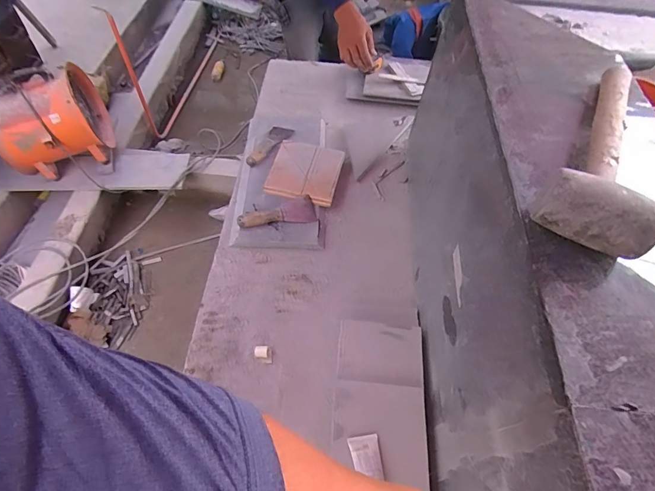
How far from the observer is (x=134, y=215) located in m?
1.961

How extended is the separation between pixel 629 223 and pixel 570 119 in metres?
0.221

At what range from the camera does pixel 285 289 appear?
833mm

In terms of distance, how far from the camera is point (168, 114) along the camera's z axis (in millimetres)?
2395

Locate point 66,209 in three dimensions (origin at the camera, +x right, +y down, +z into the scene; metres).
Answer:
(-1.290, -0.179, 1.819)

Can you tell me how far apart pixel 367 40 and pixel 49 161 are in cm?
142.1

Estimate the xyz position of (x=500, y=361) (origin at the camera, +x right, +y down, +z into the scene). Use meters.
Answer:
(0.190, 0.129, 0.438)

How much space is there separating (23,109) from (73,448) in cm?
186.8

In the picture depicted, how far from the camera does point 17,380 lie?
0.118 meters

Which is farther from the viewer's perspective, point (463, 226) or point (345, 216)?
point (345, 216)

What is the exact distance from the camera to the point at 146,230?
180.3 cm

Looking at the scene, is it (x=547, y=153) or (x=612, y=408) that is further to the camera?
(x=547, y=153)

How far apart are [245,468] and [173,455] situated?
29 millimetres

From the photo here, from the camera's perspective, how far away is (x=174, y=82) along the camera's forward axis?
8.098 ft

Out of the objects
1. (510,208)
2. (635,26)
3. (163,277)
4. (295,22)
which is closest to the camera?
(510,208)

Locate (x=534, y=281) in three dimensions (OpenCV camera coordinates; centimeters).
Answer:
(19.9, 3.5, 38.5)

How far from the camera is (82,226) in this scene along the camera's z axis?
5.447ft

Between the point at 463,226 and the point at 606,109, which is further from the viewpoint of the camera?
the point at 463,226

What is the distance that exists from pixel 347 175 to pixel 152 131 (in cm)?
165.5

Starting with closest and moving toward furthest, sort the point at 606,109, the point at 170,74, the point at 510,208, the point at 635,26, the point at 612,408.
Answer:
the point at 612,408 < the point at 510,208 < the point at 606,109 < the point at 635,26 < the point at 170,74

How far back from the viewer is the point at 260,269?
0.858 metres

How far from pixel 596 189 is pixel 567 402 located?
18.9cm

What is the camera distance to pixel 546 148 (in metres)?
0.490
